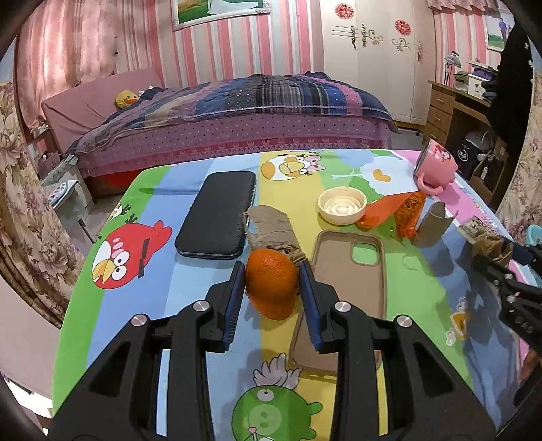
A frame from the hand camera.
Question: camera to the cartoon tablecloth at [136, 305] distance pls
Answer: About 17.3 centimetres

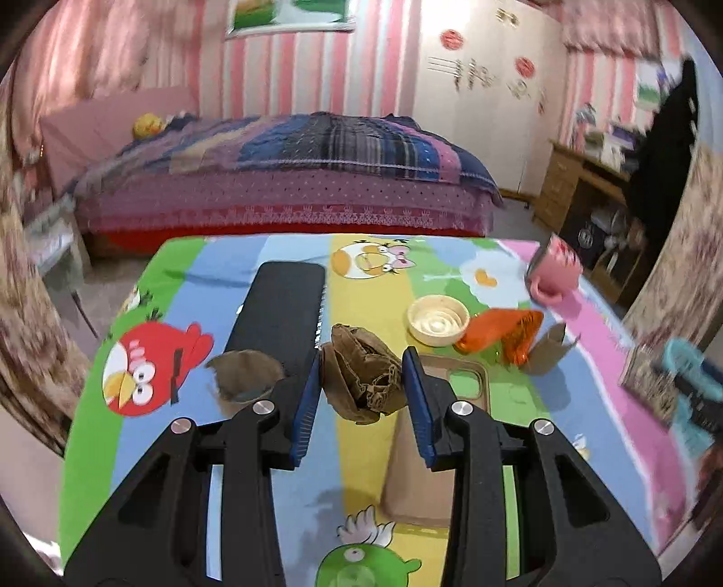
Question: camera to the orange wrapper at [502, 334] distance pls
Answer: About 23.1 centimetres

